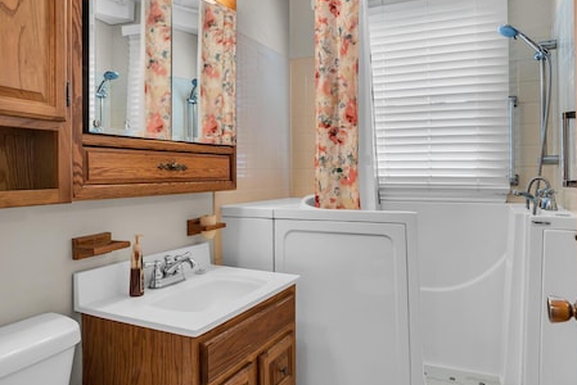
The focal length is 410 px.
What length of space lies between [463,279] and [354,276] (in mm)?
876

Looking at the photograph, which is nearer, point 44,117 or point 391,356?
point 44,117

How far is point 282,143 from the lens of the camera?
2.64m

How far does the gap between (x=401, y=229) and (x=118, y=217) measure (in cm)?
106

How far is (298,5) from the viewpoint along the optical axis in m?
2.72

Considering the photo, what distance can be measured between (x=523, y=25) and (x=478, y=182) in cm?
90

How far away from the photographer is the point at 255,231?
1.95 metres

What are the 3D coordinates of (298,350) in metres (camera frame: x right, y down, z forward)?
(0.05, 0.71, 1.84)

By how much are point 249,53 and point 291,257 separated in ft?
3.89

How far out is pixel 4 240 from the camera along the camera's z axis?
3.98 ft

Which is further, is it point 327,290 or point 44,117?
point 327,290

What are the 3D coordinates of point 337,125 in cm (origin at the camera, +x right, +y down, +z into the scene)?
(24, -32, 197)

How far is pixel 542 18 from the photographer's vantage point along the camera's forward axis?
2.11 metres

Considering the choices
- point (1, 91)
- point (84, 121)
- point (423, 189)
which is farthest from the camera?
point (423, 189)

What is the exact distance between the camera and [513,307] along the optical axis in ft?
5.95

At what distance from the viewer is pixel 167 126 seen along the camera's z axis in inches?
64.3

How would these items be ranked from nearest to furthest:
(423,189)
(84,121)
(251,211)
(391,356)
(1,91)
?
(1,91)
(84,121)
(391,356)
(251,211)
(423,189)

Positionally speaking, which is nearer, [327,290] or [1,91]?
[1,91]

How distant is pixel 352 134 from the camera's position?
1.90 metres

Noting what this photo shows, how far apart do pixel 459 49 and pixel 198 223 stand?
175 cm

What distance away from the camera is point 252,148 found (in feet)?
7.68

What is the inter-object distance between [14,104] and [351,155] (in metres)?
1.28

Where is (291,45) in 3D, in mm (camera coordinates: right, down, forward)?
(25, -975, 2742)
